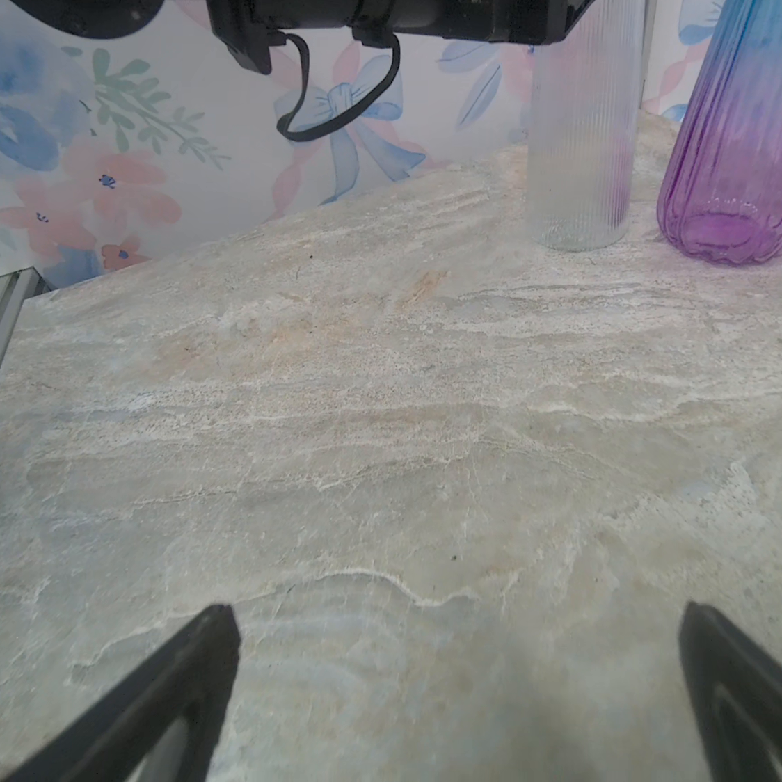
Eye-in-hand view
Question: how to center the jaws on the vase located at (747,171)? left or right, up or down, how much
In centimetres, please. Format: JSON Use signs: + is right and up.
Answer: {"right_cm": 20.0, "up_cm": 5.4}

